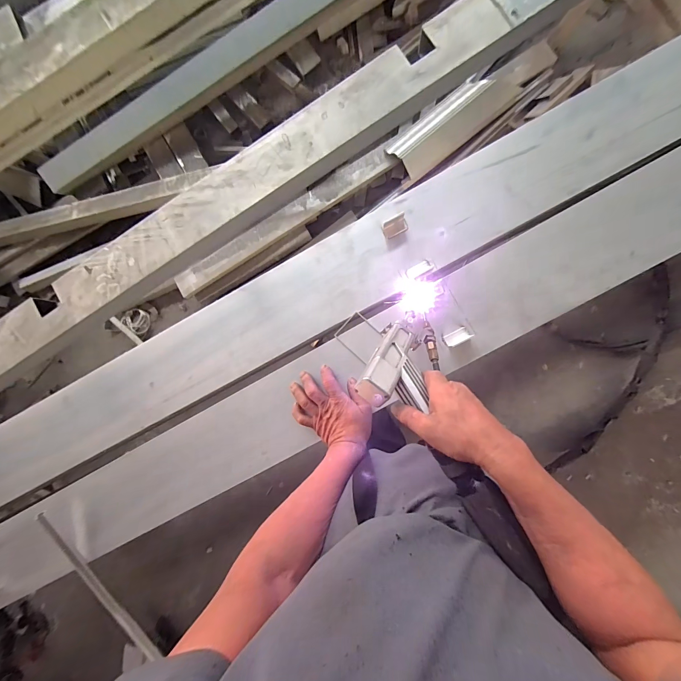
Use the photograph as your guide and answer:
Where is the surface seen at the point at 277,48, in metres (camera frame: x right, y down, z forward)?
(-0.258, -1.198, 1.273)

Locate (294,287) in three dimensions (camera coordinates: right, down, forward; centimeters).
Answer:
(-8.3, -9.7, 56.4)

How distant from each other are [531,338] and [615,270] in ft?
2.51

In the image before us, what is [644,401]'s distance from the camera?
45.73 inches

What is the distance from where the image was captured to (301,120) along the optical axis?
676mm

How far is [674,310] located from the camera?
1.17 metres

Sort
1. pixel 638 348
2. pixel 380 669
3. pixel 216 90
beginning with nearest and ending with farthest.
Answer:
pixel 380 669
pixel 638 348
pixel 216 90

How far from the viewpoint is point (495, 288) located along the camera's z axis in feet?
1.75

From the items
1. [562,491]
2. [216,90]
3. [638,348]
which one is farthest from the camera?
[216,90]

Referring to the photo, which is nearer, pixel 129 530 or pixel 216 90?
pixel 129 530

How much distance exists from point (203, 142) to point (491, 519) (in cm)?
167.3

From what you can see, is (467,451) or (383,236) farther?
(383,236)

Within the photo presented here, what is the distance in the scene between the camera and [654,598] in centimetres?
26.4

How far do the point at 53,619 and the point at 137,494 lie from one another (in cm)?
162.0

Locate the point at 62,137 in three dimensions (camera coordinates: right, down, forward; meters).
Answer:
(-1.266, -0.924, 1.411)

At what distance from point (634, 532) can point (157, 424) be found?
1611 millimetres

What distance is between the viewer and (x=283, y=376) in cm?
56.3

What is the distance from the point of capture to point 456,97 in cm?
119.2

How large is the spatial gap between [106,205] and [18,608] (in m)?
1.81

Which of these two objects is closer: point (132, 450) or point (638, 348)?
point (132, 450)

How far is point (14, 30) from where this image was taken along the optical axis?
114.4 centimetres

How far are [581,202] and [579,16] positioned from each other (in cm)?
134.1

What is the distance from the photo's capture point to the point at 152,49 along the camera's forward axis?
2.631 feet
